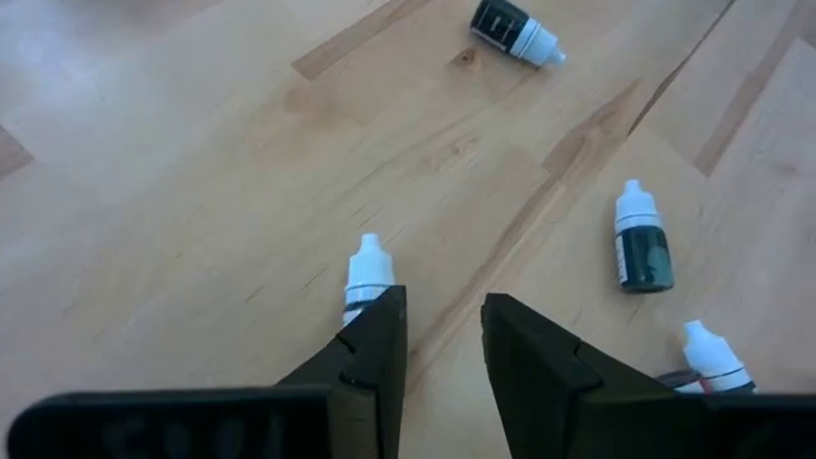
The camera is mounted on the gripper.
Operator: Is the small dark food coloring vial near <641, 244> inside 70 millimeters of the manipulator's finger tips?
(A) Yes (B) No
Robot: B
